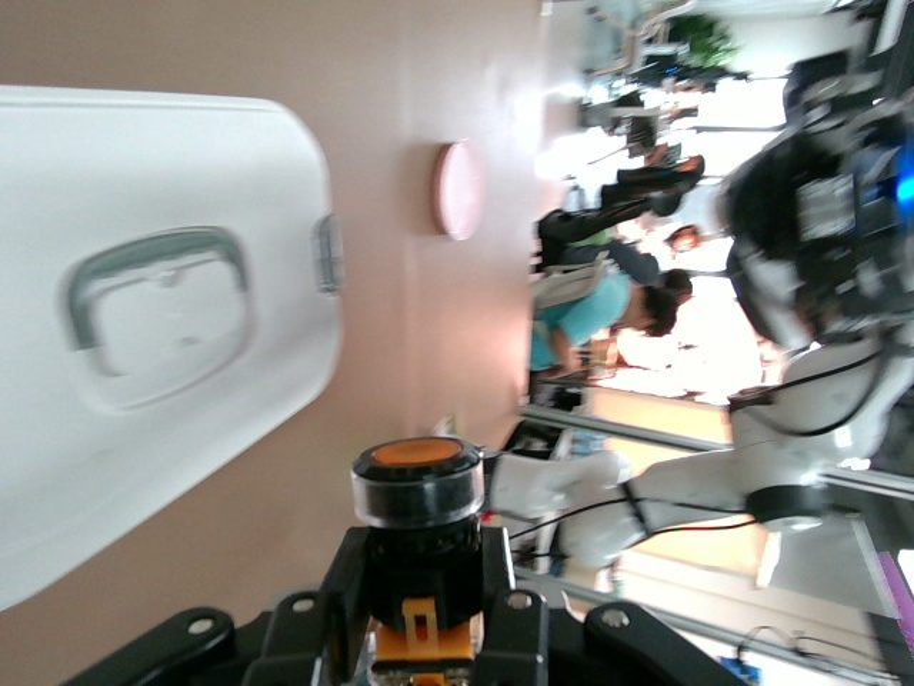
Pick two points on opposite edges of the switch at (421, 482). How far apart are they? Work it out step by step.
True size ≈ 3.2 cm
Edges: (353, 490), (482, 476)
Size in pixels = √((482 - 353)² + (490 - 476)²) = 130 px
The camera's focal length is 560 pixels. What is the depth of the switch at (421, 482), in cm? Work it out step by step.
Distance from the camera = focal length · true size / size in pixels = 560 · 3.2 / 130 = 13.8 cm
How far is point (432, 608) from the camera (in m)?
0.13
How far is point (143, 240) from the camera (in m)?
0.30
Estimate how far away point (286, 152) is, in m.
0.39
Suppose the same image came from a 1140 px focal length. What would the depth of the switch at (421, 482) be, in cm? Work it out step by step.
Distance from the camera = focal length · true size / size in pixels = 1140 · 3.2 / 130 = 28.1 cm
